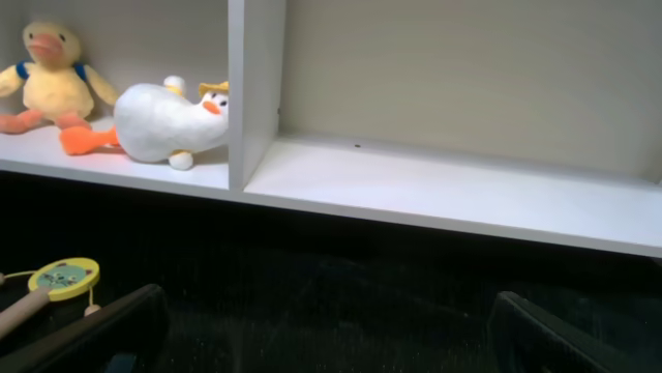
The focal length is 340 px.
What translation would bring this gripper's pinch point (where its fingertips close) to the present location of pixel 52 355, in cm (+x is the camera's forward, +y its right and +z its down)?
(-3.9, -4.9, 0.0)

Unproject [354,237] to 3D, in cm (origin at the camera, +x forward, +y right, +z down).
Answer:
(40.0, 2.7, 5.6)

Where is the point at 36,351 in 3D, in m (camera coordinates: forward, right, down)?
(0.059, -0.052, 0.029)

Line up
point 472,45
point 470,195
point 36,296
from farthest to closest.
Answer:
point 472,45 → point 470,195 → point 36,296

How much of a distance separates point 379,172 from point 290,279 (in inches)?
6.00

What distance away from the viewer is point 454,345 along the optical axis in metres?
0.283

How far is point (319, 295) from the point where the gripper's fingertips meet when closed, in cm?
23.1

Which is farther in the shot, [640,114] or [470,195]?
[640,114]

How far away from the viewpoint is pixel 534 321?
7.7cm

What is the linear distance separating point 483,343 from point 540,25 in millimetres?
375

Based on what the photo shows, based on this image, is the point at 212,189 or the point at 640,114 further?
the point at 640,114

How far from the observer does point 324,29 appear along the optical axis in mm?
420

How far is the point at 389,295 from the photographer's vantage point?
1.072 feet

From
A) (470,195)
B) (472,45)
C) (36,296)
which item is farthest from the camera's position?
(472,45)

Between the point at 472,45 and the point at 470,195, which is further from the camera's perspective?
the point at 472,45

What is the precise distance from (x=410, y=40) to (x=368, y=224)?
0.772ft

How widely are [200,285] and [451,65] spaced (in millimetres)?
390

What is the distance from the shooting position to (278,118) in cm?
45.2

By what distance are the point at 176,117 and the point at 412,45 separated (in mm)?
293

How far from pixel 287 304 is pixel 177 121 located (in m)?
0.196

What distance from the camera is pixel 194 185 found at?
30.9 cm

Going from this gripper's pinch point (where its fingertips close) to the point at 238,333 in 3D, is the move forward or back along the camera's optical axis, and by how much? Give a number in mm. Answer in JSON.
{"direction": "forward", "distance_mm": 174}

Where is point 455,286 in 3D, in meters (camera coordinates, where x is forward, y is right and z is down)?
(0.345, 0.127, 0.099)

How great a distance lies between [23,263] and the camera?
12.13 inches

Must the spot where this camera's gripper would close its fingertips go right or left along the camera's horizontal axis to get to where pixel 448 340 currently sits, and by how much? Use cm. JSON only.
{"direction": "right", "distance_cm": 10.0}

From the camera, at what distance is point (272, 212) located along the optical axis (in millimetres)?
423

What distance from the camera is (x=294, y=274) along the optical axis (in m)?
0.338
